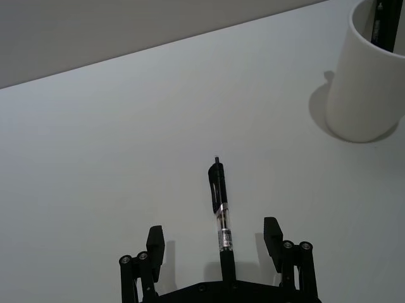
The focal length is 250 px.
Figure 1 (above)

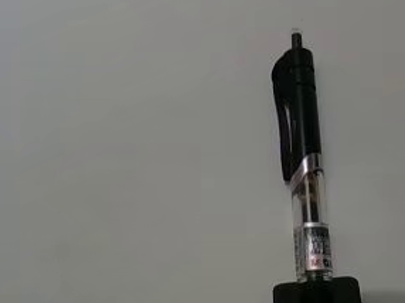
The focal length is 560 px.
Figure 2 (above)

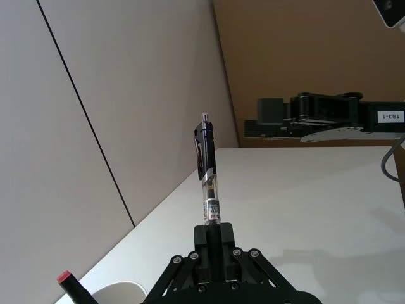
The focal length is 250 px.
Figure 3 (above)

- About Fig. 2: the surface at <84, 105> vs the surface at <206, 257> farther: the surface at <84, 105>
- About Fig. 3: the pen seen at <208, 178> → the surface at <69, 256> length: 0.422 m
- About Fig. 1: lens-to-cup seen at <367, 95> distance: 0.204 m
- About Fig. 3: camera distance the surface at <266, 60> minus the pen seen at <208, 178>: 0.633 m
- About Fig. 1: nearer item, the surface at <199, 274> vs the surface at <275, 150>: the surface at <199, 274>
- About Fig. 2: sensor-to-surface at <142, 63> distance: 0.224 m
